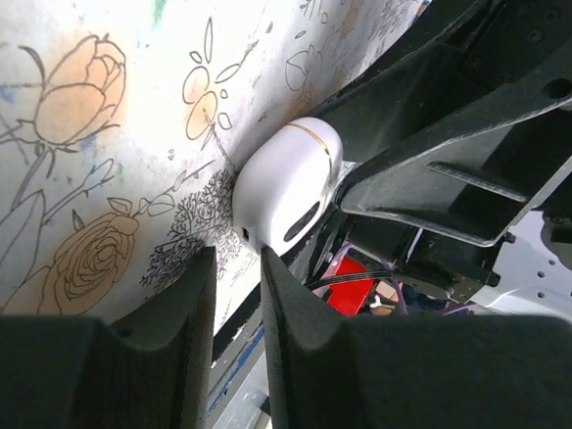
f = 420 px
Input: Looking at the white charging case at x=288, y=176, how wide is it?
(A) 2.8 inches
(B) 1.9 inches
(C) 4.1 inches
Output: (B) 1.9 inches
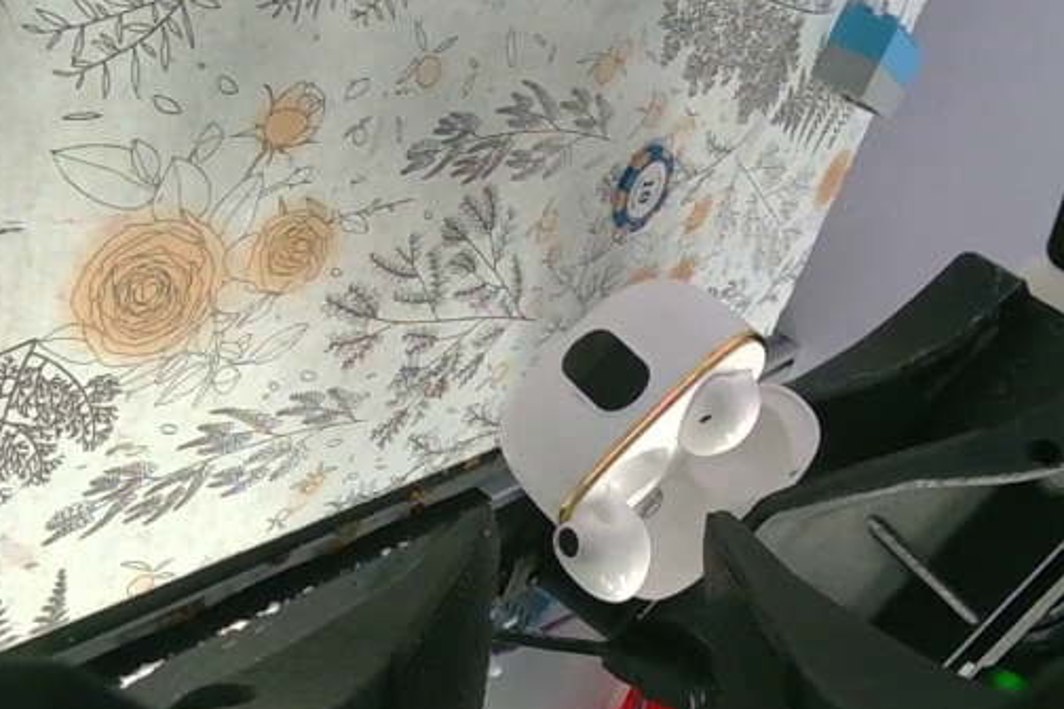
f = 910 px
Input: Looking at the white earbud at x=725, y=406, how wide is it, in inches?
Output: 0.6 inches
